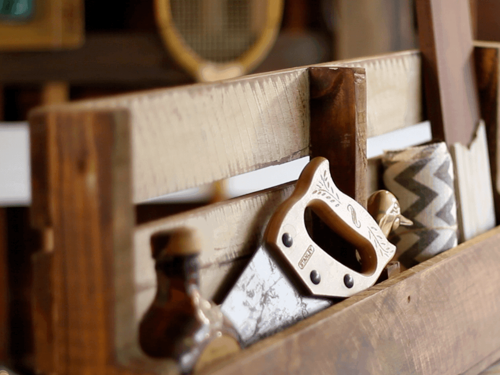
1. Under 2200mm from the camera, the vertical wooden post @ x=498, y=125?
Yep.
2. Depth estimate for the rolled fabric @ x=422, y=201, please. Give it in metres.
It's roughly 1.114m from the lens.
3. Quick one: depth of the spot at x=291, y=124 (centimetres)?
96.3cm.
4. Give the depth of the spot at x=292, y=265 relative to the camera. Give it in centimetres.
It's about 90.4cm away.
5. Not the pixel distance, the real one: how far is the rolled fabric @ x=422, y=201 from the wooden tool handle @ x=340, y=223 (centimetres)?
Just about 17.6cm.
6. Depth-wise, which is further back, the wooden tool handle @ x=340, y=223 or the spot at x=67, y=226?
The wooden tool handle @ x=340, y=223.
